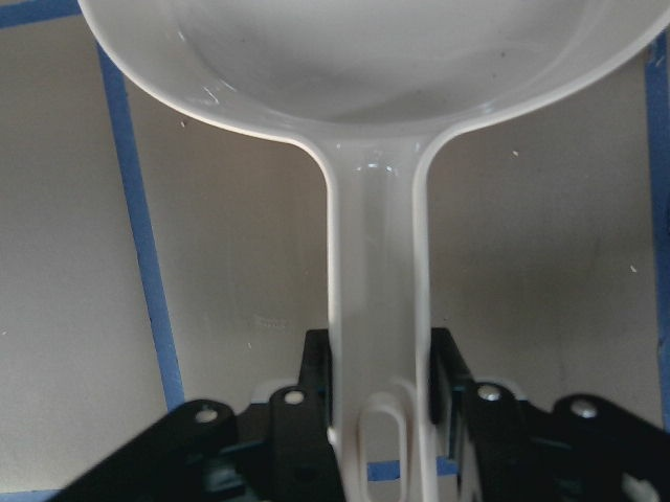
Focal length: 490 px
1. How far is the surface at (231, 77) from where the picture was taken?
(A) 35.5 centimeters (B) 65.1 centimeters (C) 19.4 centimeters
(C) 19.4 centimeters
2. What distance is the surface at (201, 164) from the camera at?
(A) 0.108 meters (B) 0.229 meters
(B) 0.229 meters
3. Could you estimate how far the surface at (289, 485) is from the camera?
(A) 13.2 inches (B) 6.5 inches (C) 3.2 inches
(C) 3.2 inches
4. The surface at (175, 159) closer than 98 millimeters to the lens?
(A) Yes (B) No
(B) No
